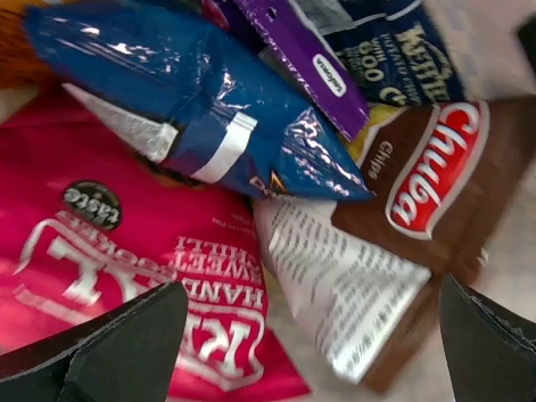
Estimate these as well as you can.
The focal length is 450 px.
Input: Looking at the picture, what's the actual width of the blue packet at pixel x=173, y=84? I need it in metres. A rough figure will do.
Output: 0.06 metres.
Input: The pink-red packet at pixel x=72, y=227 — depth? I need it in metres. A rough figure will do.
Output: 0.21 metres.
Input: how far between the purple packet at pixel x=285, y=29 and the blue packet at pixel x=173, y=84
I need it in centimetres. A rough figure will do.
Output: 6 centimetres.
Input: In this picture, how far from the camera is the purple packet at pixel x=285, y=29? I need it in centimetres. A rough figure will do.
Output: 20 centimetres.
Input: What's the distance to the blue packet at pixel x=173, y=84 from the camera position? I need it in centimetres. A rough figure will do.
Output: 18 centimetres.
